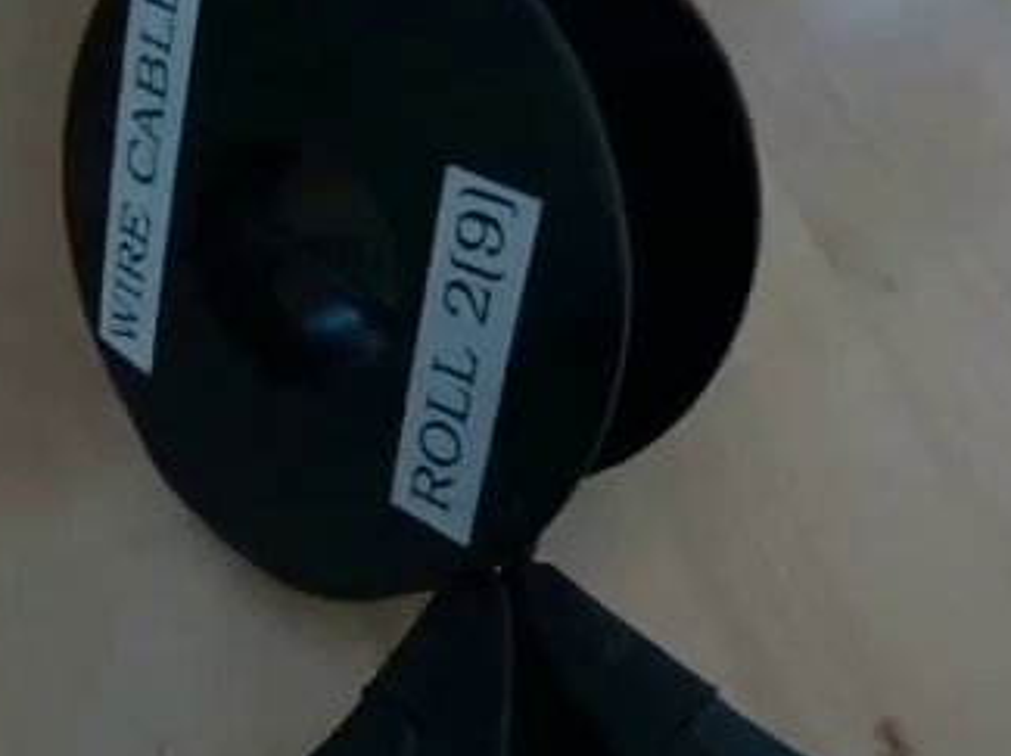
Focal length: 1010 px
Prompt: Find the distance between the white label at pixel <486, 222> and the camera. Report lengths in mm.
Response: 103

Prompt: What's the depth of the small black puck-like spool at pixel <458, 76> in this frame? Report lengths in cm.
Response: 10

